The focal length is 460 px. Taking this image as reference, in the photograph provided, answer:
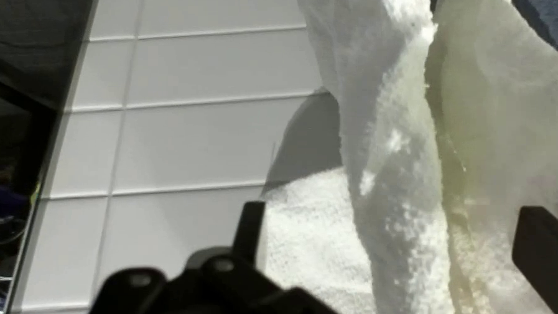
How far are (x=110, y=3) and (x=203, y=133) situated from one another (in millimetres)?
154

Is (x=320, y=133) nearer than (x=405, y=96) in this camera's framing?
No

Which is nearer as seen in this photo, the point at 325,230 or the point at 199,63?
the point at 325,230

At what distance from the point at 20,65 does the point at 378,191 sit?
1814 mm

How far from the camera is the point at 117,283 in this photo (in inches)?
4.10

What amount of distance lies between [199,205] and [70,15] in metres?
1.421

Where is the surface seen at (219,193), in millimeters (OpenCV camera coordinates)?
(-37, 23, 287)

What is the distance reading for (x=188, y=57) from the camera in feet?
1.133

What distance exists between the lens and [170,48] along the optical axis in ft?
1.151

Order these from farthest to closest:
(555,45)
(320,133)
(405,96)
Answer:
(320,133), (555,45), (405,96)

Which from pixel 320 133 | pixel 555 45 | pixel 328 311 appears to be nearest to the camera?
pixel 328 311

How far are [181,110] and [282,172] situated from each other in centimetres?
8.7

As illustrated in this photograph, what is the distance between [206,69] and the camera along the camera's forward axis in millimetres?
338

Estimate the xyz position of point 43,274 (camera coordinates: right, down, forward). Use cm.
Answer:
(-13.4, 6.7, 26.7)

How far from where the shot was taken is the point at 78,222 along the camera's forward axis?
0.283 m

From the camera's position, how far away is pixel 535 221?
0.141m

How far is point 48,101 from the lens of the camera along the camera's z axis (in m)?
1.774

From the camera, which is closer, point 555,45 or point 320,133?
point 555,45

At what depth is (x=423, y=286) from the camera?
0.485ft

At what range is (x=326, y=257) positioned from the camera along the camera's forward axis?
0.250 metres

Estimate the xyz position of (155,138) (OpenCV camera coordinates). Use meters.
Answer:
(-0.082, -0.012, 0.311)

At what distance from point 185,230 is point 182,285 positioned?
16.6 centimetres

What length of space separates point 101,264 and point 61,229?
3.6 cm
